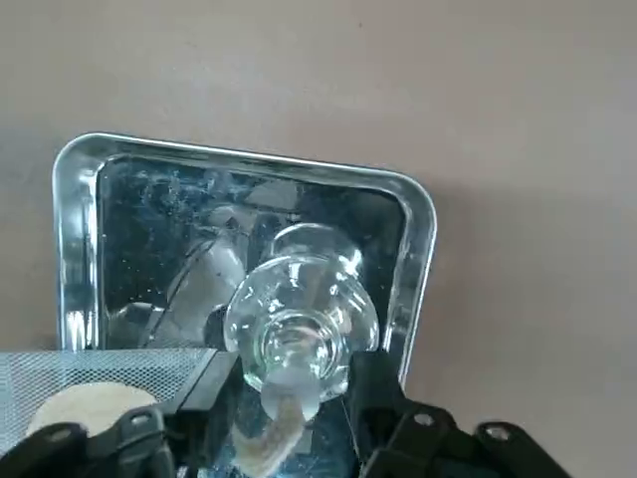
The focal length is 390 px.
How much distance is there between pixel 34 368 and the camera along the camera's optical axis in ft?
0.725

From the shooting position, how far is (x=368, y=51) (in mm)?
202

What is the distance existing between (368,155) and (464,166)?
0.176ft

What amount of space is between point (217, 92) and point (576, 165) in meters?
0.202

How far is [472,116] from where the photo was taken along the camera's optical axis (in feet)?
0.681

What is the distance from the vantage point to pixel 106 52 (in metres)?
0.207

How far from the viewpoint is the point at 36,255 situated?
0.771ft

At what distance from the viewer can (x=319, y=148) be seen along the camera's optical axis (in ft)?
0.704

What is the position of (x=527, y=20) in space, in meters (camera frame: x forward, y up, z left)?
(0.196, 0.114, -0.105)

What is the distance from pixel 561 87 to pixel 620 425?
0.217 metres

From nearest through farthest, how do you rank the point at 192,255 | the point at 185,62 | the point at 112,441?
the point at 112,441
the point at 185,62
the point at 192,255

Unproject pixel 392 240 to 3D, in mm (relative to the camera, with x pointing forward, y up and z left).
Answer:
(223, 1, -41)

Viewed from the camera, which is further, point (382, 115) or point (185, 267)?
point (185, 267)

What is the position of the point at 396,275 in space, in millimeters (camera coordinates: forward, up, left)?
(227, -19, -44)

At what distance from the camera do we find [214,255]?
9.06 inches

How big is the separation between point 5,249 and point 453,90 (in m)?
0.280

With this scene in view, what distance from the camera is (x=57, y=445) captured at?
0.081 meters

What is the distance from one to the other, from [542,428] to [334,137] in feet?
0.755

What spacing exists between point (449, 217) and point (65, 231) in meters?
0.215

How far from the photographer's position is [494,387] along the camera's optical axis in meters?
0.245

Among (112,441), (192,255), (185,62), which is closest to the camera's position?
(112,441)

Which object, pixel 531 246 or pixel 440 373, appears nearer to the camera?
pixel 531 246

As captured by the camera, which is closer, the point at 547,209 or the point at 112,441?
the point at 112,441
